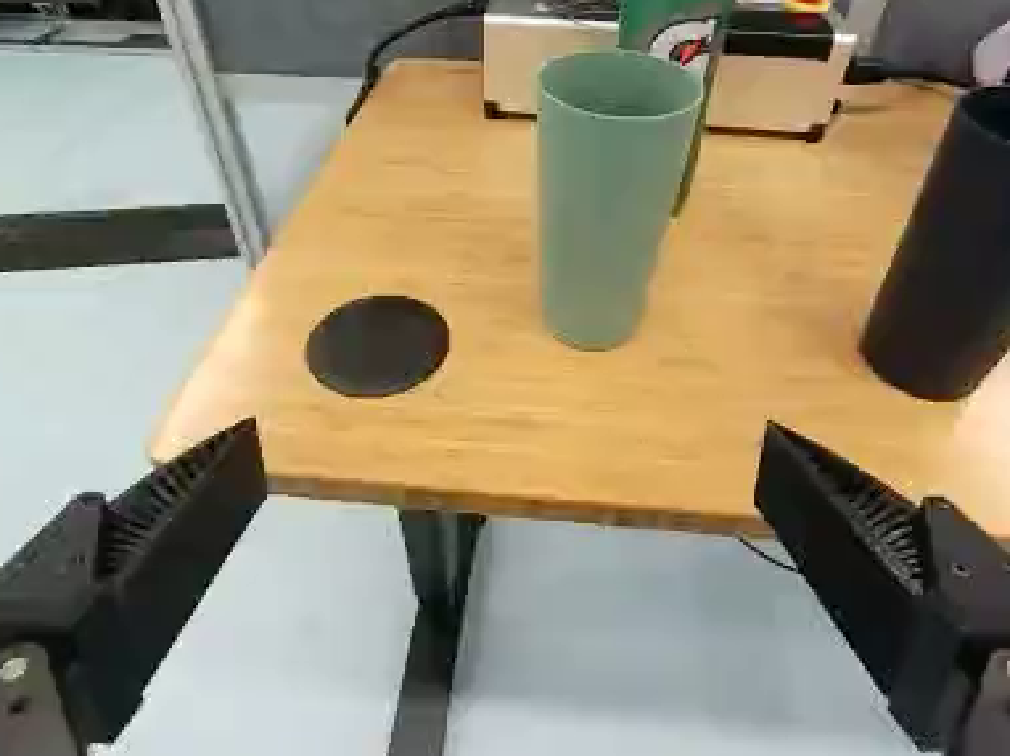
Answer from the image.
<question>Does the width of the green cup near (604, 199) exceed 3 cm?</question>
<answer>Yes</answer>
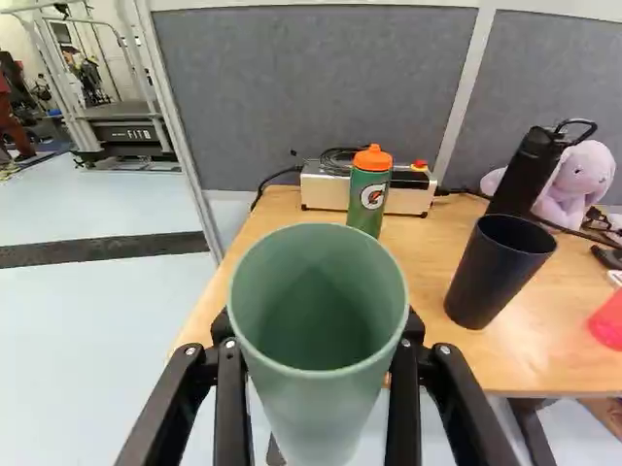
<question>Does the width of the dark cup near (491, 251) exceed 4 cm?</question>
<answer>Yes</answer>
